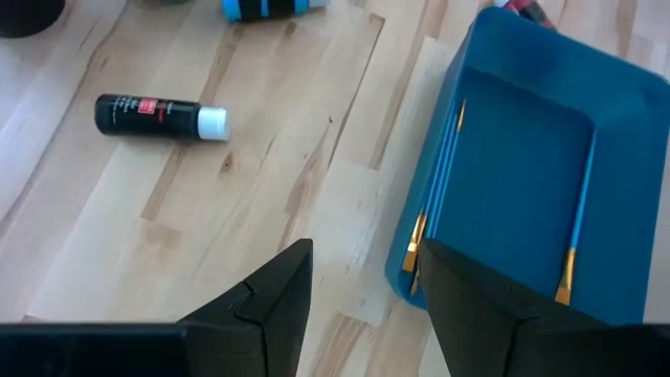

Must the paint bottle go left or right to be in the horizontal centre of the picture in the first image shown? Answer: right
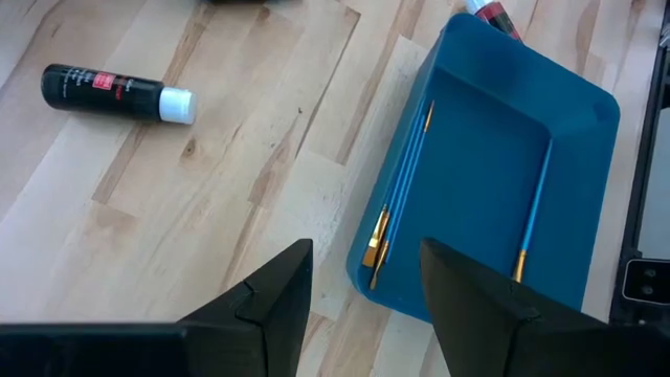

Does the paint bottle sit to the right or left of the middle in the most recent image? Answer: left
